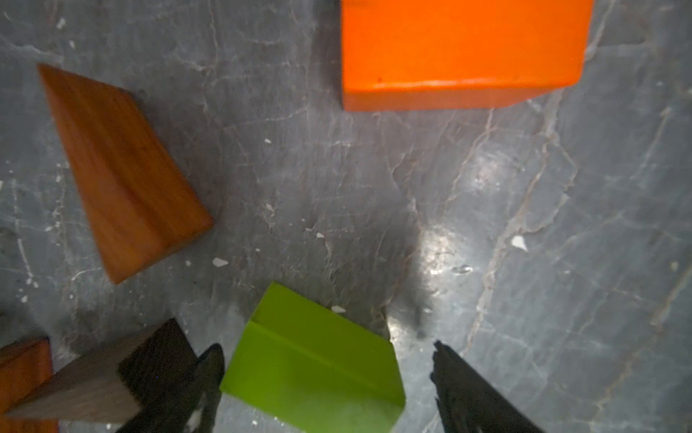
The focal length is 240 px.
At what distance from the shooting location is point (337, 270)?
106mm

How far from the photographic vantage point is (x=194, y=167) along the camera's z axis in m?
0.100

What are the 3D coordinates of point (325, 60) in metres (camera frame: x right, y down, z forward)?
(-0.003, -0.054, 0.089)

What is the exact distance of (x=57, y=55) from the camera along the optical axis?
95 millimetres

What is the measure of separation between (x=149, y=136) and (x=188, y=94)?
0.070ft

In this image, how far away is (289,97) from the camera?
0.304 feet

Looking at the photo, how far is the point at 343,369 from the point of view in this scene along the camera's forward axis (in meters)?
0.085

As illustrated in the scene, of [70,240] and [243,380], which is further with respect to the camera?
[70,240]

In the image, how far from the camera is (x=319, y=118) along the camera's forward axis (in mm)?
94

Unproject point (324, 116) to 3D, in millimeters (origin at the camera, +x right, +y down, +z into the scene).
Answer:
(-3, -36, 93)

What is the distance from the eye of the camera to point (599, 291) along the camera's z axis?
101mm

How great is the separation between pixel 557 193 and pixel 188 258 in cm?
15.5

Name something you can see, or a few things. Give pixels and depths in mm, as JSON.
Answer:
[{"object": "counter", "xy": [525, 225], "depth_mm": 98}, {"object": "orange brick", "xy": [460, 53], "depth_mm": 64}, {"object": "loose green brick", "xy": [311, 370], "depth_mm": 84}]

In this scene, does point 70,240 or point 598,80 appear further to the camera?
point 70,240

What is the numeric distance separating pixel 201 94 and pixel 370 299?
10.5 cm

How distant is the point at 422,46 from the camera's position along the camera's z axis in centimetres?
6.4

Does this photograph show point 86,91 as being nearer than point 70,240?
Yes

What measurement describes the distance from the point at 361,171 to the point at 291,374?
2.91 inches
